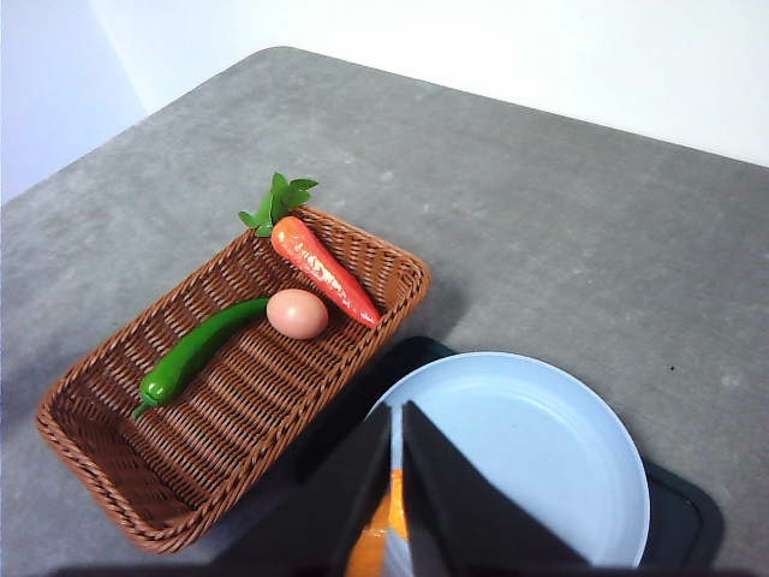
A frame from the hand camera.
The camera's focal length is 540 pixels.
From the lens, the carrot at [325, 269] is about 50 centimeters away.
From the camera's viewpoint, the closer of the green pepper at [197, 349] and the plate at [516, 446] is the plate.
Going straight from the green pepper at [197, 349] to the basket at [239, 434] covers 9 centimeters.
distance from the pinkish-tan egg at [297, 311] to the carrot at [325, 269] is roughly 5 centimeters
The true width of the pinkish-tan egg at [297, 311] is 5 centimeters.
